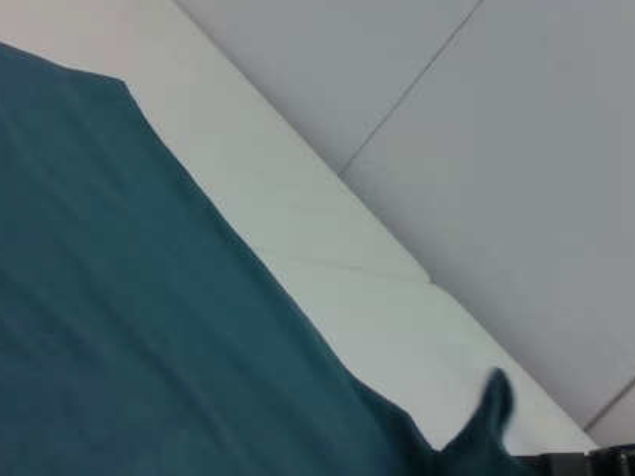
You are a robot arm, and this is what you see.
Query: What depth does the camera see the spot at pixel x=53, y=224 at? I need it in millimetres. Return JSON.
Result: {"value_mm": 505}
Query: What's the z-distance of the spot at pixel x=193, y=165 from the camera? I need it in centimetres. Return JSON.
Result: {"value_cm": 75.1}
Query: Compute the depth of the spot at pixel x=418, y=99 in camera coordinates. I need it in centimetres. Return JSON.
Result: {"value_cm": 103.1}
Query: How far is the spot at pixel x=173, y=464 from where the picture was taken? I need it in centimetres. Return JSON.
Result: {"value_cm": 40.5}
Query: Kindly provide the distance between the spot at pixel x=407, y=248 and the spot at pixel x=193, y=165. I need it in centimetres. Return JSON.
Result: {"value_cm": 34.3}
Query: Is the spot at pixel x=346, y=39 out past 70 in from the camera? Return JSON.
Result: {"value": false}
